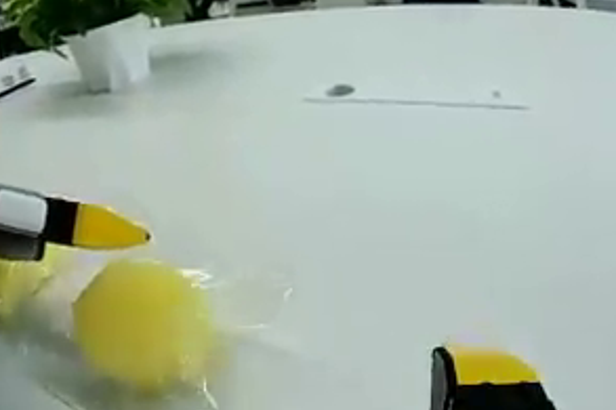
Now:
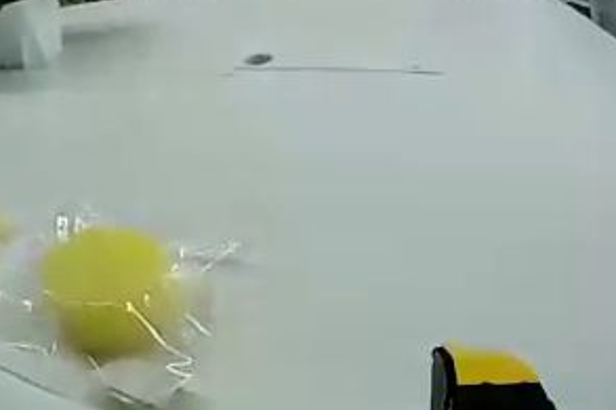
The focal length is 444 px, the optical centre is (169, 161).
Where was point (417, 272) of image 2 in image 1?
[467, 332]
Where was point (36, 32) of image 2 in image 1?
[123, 57]
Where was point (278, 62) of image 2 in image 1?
[359, 93]
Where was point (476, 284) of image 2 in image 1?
[526, 350]
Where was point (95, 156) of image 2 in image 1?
[167, 187]
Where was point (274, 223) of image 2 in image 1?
[330, 270]
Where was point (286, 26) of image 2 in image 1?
[372, 52]
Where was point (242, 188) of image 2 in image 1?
[305, 229]
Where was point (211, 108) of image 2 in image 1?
[286, 141]
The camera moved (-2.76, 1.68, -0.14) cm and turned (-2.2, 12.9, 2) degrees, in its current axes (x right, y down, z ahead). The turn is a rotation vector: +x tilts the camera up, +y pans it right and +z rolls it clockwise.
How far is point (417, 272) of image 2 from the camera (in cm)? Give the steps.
In image 1: (467, 332)
Lens distortion: too large to triangulate
Depth by eye: about 24.0 cm
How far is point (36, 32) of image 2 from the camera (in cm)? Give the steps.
In image 1: (123, 57)
Lens distortion: too large to triangulate
Depth by eye: about 76.2 cm
